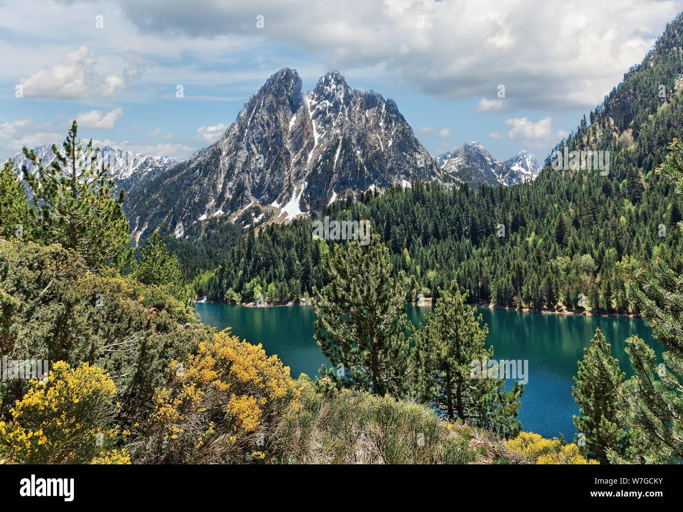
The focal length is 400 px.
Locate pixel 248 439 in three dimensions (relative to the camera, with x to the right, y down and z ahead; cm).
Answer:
(-228, 452, 977)

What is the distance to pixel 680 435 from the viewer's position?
734 cm

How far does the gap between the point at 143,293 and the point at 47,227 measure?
30.6 feet

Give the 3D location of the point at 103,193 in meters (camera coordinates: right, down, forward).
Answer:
(-15.04, -3.97, 25.12)

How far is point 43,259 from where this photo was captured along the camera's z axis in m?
13.5

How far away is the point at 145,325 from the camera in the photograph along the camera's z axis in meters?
13.4

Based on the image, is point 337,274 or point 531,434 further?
point 337,274

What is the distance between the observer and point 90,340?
10.6 metres

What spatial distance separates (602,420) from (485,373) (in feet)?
21.3

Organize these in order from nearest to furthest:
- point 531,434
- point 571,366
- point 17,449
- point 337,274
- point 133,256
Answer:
point 17,449, point 531,434, point 337,274, point 133,256, point 571,366

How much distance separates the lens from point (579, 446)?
2286 centimetres

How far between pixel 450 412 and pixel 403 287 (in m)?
10.1

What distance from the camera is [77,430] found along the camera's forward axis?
24.3 ft

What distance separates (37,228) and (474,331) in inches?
1067

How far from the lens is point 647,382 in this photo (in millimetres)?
7864

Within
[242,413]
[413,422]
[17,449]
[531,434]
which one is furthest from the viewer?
[531,434]

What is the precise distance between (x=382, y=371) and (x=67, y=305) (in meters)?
16.8

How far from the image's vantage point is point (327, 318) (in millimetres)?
22842

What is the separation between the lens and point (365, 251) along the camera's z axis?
23.3 m

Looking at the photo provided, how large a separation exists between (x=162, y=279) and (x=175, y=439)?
44.6m

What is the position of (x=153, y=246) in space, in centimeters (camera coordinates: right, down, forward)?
(-2485, -122, 5252)

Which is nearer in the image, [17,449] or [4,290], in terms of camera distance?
[17,449]
